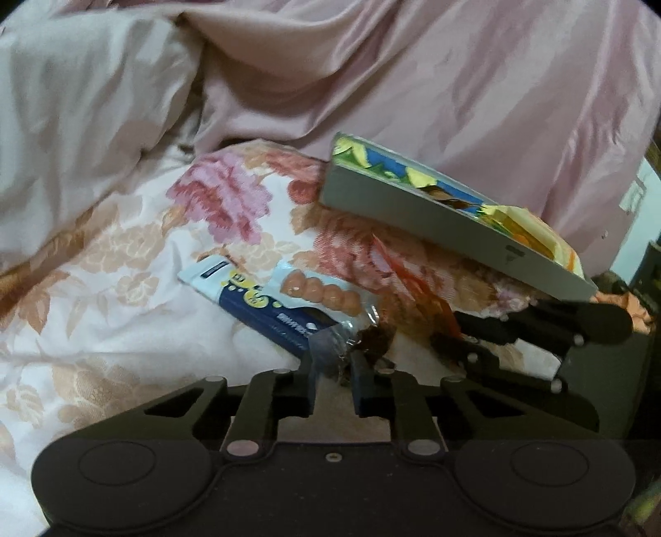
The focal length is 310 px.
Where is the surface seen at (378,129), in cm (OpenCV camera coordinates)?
(8.3, -29.0, 52.0)

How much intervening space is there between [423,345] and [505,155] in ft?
1.65

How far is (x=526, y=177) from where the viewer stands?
1.845ft

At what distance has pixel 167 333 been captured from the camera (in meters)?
0.16

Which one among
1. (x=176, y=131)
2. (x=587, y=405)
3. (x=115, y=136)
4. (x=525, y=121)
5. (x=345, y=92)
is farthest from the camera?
(x=525, y=121)

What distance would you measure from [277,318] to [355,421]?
83mm

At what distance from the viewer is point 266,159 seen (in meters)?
0.29

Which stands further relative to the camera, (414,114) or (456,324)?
(414,114)

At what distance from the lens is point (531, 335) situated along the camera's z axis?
0.583 feet

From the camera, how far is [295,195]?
276 millimetres

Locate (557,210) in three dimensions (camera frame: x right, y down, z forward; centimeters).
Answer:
(55.8, -18.4, 60.5)

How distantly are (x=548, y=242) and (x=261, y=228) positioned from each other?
0.32 meters

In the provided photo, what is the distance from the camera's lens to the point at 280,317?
0.20 meters

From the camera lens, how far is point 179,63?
22.8cm

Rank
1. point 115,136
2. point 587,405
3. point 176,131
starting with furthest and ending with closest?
point 176,131, point 115,136, point 587,405

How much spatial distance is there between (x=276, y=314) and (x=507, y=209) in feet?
1.09

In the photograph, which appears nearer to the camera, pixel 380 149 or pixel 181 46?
pixel 181 46

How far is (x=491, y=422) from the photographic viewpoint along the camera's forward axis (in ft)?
0.21

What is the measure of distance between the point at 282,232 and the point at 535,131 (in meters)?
0.58

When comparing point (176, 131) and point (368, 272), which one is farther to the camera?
point (176, 131)

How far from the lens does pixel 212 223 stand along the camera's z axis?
24.2 cm

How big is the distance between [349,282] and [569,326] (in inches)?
7.06

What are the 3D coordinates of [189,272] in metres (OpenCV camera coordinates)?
(-0.105, -0.009, 0.208)
